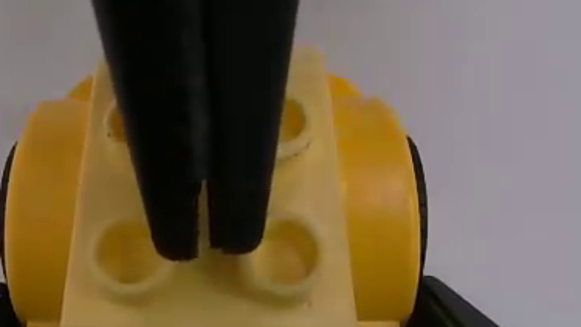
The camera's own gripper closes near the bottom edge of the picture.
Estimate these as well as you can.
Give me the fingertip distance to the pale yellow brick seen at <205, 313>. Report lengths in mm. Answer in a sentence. The gap between the jaw tips and the pale yellow brick seen at <205, 313> is about 29 millimetres.
